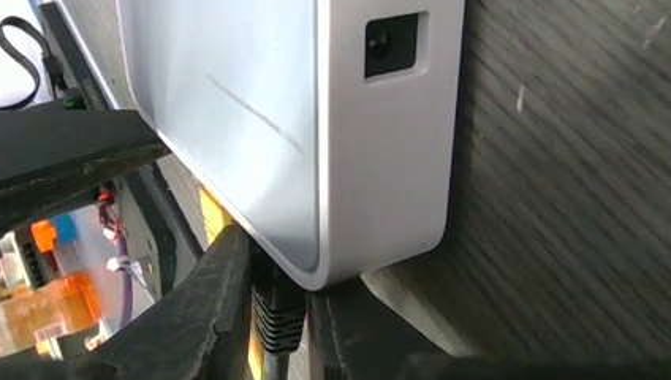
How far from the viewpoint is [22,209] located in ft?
0.48

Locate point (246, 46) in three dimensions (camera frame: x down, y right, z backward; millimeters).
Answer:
(-22, -14, -104)

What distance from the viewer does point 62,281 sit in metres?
0.77

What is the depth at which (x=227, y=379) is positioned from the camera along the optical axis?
0.09 m

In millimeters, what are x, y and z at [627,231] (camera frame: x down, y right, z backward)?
(5, 35, -86)

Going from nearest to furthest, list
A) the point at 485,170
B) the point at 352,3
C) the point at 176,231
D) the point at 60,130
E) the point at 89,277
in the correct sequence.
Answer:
the point at 352,3, the point at 485,170, the point at 60,130, the point at 176,231, the point at 89,277

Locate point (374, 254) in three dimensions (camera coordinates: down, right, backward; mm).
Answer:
(10, 6, -105)

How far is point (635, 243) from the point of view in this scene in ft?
0.28

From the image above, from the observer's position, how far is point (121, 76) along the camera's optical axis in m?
0.31

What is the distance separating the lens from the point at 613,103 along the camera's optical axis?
8.1cm

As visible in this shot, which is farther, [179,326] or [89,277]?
[89,277]

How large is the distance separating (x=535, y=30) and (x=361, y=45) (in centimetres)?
2.2

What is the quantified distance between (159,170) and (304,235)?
226mm

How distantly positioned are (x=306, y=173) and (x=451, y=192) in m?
0.03

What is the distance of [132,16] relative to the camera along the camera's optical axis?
6.12 inches

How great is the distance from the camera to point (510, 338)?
0.11 meters

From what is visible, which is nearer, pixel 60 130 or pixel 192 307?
pixel 192 307

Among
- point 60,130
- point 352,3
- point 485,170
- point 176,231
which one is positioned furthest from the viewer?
point 176,231

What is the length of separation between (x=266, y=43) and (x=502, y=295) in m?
0.06

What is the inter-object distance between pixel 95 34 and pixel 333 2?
0.28 m

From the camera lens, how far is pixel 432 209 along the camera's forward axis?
0.11 metres

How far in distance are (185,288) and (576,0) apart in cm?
6.8
